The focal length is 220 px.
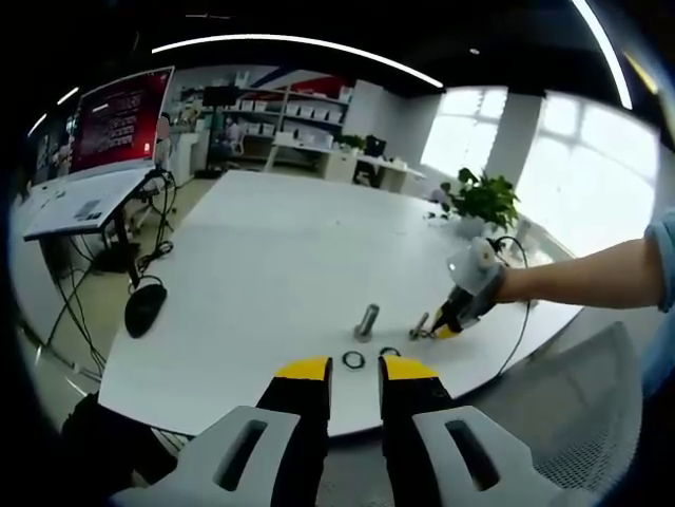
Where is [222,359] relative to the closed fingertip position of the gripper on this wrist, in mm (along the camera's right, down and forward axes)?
(-177, 93, 126)

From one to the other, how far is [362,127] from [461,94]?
246.5 cm

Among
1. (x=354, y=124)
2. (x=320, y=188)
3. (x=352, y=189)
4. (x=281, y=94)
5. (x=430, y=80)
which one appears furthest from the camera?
(x=354, y=124)

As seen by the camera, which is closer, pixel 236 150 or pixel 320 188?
pixel 320 188

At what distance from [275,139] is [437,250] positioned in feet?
8.477

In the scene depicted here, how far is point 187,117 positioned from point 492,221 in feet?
15.181

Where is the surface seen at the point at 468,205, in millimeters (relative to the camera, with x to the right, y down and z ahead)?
(550, -238, 922)

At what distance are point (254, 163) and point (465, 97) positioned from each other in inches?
157.49

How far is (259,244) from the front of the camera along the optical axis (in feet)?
1.689

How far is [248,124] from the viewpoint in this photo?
3.890 metres

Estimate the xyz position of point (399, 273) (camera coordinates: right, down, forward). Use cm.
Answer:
(12.4, 4.2, 56.1)

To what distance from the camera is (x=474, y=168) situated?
266.7 cm

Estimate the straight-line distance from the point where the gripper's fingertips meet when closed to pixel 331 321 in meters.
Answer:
0.257

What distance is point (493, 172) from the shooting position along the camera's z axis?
2338 mm

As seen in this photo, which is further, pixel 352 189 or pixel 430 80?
pixel 430 80

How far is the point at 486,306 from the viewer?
304 millimetres

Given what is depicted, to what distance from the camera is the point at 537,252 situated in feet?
4.233

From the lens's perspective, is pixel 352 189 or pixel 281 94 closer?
pixel 352 189

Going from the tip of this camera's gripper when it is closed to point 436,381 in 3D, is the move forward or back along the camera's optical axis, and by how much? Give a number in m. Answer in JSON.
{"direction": "back", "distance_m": 0.044}

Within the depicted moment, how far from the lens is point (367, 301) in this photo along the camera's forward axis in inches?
17.35

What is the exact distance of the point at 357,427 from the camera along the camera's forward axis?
223 mm

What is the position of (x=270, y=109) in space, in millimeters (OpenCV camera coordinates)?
(-1757, -3225, 3914)

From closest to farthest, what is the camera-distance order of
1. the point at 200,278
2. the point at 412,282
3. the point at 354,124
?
1. the point at 200,278
2. the point at 412,282
3. the point at 354,124

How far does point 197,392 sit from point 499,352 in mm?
557

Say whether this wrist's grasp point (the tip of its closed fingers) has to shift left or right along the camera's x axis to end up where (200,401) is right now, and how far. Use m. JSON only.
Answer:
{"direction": "left", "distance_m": 0.184}

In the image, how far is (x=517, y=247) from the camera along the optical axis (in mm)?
1008

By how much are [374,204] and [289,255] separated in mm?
625
